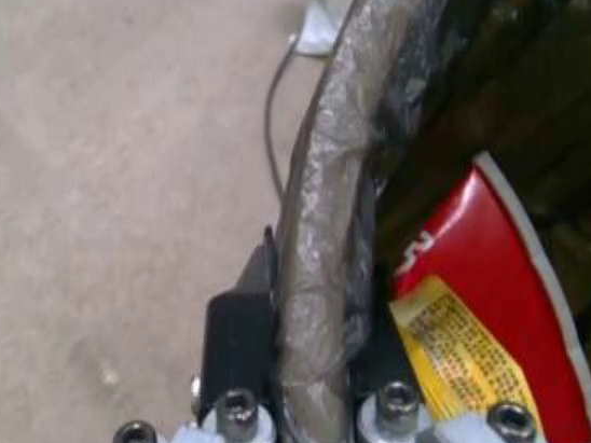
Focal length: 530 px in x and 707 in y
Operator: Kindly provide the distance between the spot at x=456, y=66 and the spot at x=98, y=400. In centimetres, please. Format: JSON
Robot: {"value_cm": 51.0}
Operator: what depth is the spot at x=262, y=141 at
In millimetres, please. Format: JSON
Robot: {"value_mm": 811}
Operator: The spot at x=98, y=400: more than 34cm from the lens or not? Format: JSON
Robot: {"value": true}
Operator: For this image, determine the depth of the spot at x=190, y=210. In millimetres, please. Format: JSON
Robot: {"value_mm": 730}
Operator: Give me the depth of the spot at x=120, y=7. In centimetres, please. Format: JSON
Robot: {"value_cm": 104.3}
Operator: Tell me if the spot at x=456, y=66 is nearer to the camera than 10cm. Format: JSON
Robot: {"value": false}
